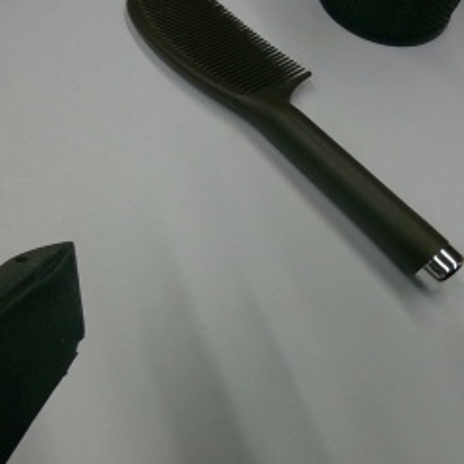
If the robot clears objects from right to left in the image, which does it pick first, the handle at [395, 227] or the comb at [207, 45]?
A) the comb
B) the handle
B) the handle
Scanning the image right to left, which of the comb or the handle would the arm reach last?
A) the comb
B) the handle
A) the comb
